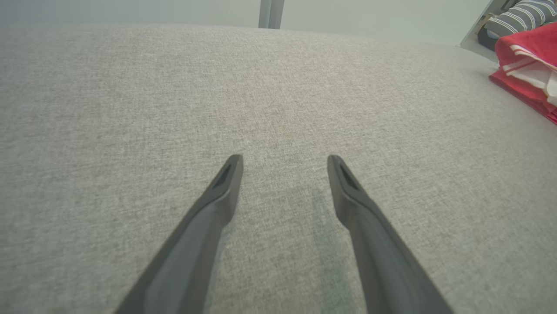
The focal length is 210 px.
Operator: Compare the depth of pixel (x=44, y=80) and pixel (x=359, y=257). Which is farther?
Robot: pixel (x=44, y=80)
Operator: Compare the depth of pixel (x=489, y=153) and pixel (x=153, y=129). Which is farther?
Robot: pixel (x=489, y=153)
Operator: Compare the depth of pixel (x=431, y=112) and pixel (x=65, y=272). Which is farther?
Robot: pixel (x=431, y=112)
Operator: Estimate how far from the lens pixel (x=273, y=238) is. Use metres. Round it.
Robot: about 0.09 metres
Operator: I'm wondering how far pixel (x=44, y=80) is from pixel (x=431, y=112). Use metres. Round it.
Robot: about 0.30 metres
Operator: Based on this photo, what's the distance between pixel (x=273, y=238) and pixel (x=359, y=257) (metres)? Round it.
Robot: about 0.04 metres
